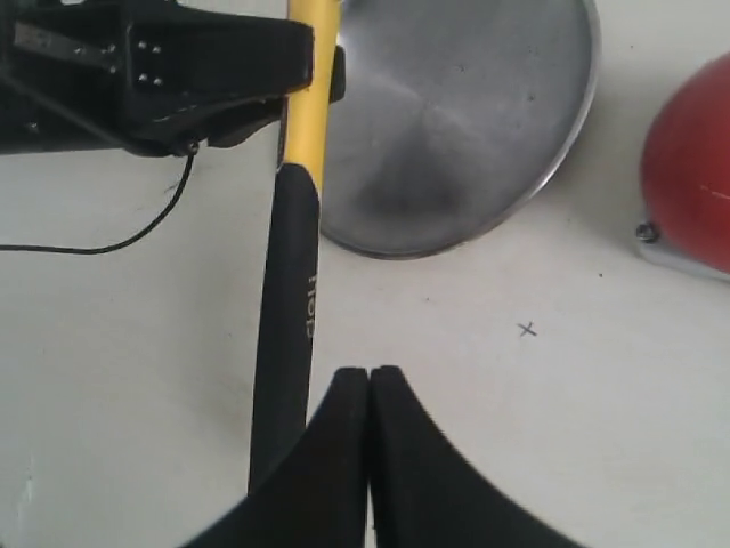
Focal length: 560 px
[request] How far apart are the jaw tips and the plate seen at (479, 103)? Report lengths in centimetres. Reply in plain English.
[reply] Something like 23.8 cm.
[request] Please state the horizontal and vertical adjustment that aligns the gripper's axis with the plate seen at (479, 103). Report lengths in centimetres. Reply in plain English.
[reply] Go 6.6 cm to the right and 4.2 cm up.
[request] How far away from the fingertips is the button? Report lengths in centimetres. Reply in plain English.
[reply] I estimate 15.0 cm.
